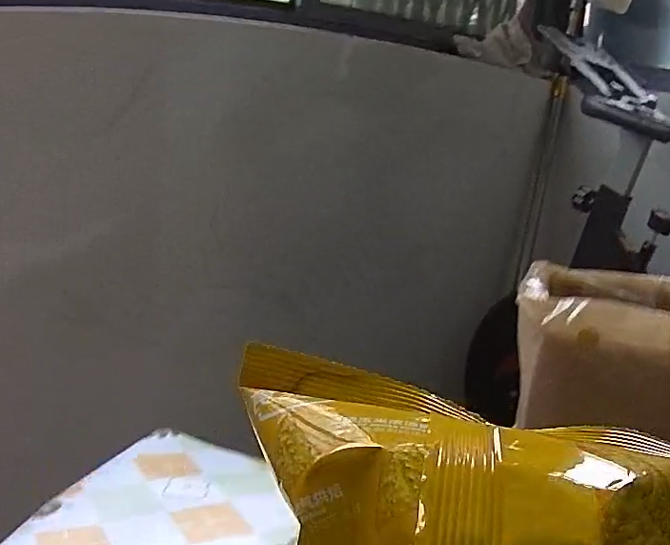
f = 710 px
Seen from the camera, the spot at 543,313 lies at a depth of 34 cm.
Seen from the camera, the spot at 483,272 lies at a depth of 164 cm.
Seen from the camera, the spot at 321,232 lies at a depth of 138 cm.
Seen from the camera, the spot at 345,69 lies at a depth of 133 cm.
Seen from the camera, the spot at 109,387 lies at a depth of 119 cm.
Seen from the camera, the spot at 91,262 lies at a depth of 113 cm.
